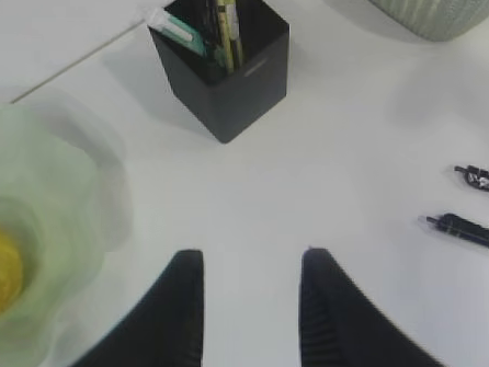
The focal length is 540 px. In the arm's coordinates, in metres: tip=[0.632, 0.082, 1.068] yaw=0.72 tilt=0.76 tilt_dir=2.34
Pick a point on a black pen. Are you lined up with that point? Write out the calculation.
Black pen: pixel (451, 224)
Going straight down, the gripper lands at: (264, 346)
Error right in the picture: about 0.142 m
Error up in the picture: about 0.087 m
Picture right, in the arm's axes = (cos(yaw), sin(yaw)) = (cos(0.72), sin(0.72)) = (0.752, 0.659)
Picture up, in the arm's axes = (-sin(yaw), cos(yaw)) = (-0.659, 0.752)
Move = error right * picture right + error up * picture up = 0.142 * (0.752, 0.659) + 0.087 * (-0.659, 0.752) = (0.049, 0.159) m
Target = tip + move = (0.632, 0.082) + (0.049, 0.159) = (0.681, 0.241) m
Length of the move = sqrt(0.049^2 + 0.159^2) = 0.166 m
Lined up (within 0.02 m)? 0.166 >= 0.02, so no
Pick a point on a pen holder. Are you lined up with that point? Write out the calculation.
Pen holder: pixel (226, 101)
Going straight down, the gripper lands at: (264, 346)
Error right in the picture: about -0.026 m
Error up in the picture: about 0.163 m
Picture right, in the arm's axes = (cos(yaw), sin(yaw)) = (cos(0.72), sin(0.72)) = (0.752, 0.659)
Picture up, in the arm's axes = (-sin(yaw), cos(yaw)) = (-0.659, 0.752)
Move = error right * picture right + error up * picture up = -0.026 * (0.752, 0.659) + 0.163 * (-0.659, 0.752) = (-0.127, 0.105) m
Target = tip + move = (0.632, 0.082) + (-0.127, 0.105) = (0.505, 0.187) m
Length of the move = sqrt((-0.127)^2 + 0.105^2) = 0.165 m
Lined up (within 0.02 m)? 0.165 >= 0.02, so no
